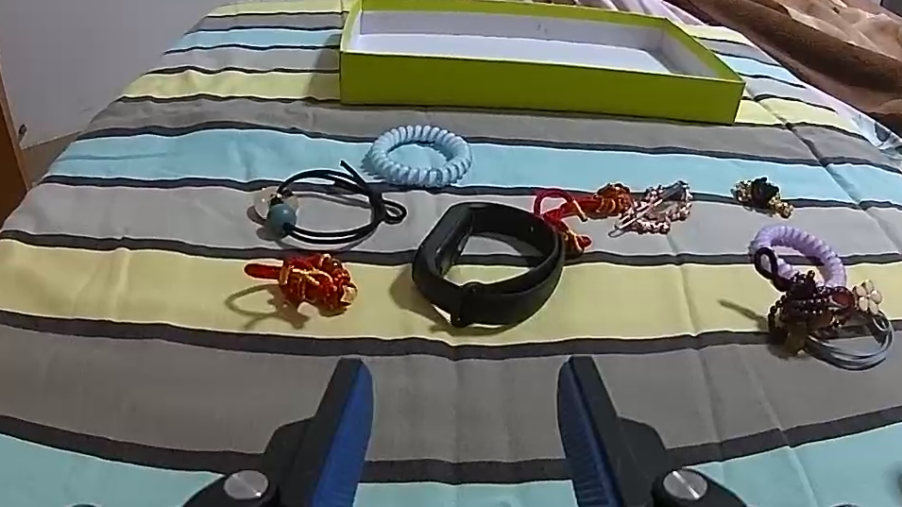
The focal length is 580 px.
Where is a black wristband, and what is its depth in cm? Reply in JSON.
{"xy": [509, 300], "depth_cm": 21.0}
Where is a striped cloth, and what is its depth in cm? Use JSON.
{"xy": [105, 360], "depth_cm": 17.5}
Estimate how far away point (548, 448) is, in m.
0.17
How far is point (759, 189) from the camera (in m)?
0.29
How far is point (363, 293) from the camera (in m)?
0.22
